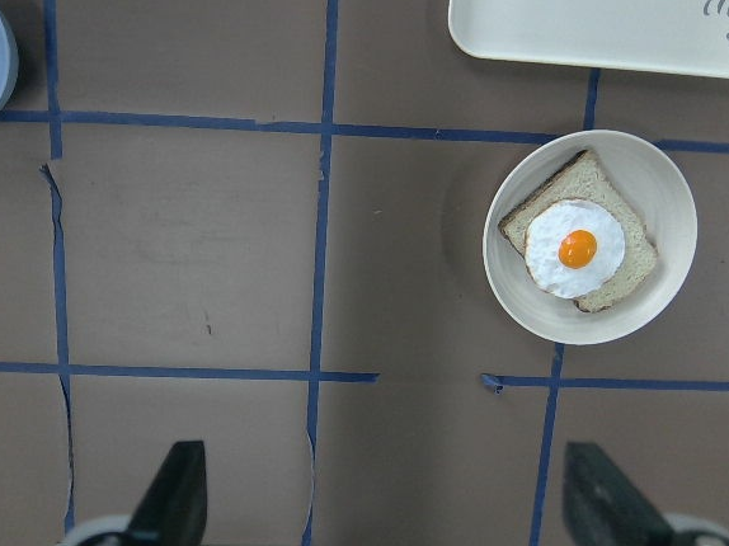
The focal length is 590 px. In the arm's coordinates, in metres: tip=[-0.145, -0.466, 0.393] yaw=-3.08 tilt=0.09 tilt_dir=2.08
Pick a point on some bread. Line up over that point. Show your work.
Bread: pixel (581, 178)
Going straight down, the gripper lands at: (331, 227)
Error right in the image ~ 0.225 m
Error up in the image ~ 0.044 m
Image right, in the arm's axes = (cos(yaw), sin(yaw)) = (cos(-3.08), sin(-3.08)) = (-0.998, -0.062)
Image up, in the arm's axes = (-sin(yaw), cos(yaw)) = (0.062, -0.998)
Move = error right * image right + error up * image up = 0.225 * (-0.998, -0.062) + 0.044 * (0.062, -0.998) = (-0.222, -0.058) m
New position = tip + move = (-0.145, -0.466) + (-0.222, -0.058) = (-0.367, -0.524) m
Distance to move = sqrt((-0.222)**2 + (-0.058)**2) = 0.229 m
Lined up already (within 0.02 m)? 0.229 >= 0.02, so no
